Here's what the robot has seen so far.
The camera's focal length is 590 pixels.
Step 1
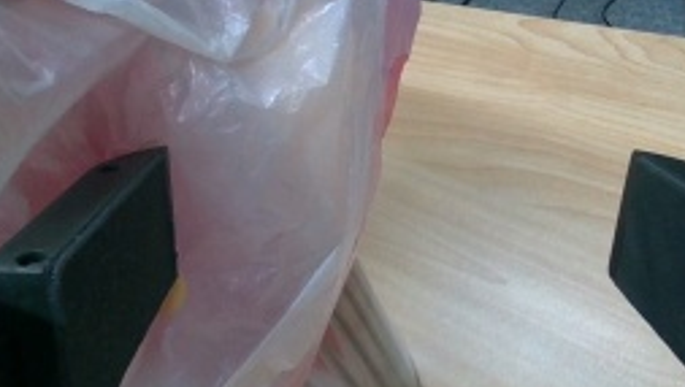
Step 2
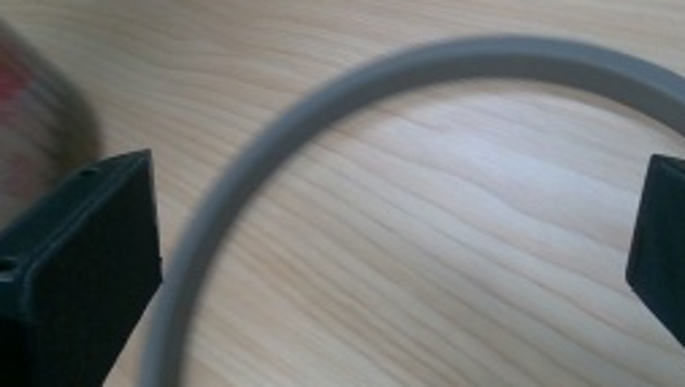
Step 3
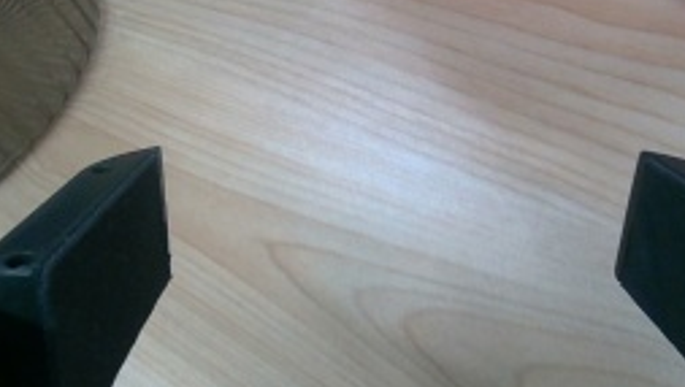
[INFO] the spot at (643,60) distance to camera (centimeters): 17.2
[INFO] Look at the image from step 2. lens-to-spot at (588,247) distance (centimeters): 17.8
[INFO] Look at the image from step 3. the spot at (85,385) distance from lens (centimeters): 7.4
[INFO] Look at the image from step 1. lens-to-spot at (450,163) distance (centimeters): 35.2
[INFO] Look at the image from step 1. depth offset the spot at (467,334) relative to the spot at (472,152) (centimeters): -6.7
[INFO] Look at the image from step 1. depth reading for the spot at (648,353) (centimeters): 24.9
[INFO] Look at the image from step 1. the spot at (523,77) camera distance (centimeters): 37.4
